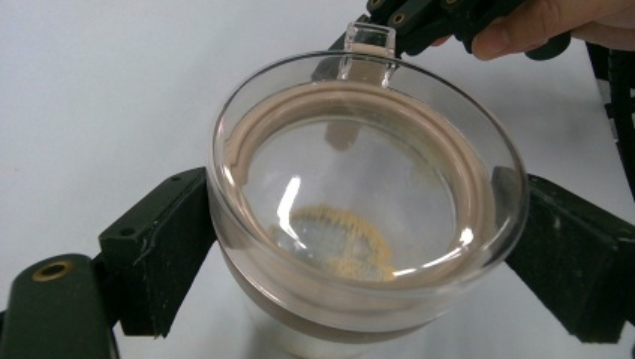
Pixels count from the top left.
### Give me the range from the camera to the spot at pixel (165, 232). (in centimetres)
It's about 7.3 centimetres away.

### How far does the spot at pixel (328, 228) sit from the spot at pixel (247, 337), in centimetres?
Approximately 9.2 centimetres.

### Which would the camera see as farther away: the spot at pixel (247, 337) or the spot at pixel (247, 38)?
It would be the spot at pixel (247, 38).

### Find the distance between the spot at pixel (328, 228) and the camera. (in centimetres)
Estimated at 8.7 centimetres.

### From the camera, how far is the spot at pixel (256, 344), in centimetres?
It's about 14.7 centimetres away.

### what is distance of the spot at pixel (330, 237) to the camera
(in centimetres)
Its depth is about 8.6 centimetres.

### how far away is the spot at pixel (165, 232) from the spot at pixel (330, 237)
(in centimetres)
Estimated: 4.0 centimetres.

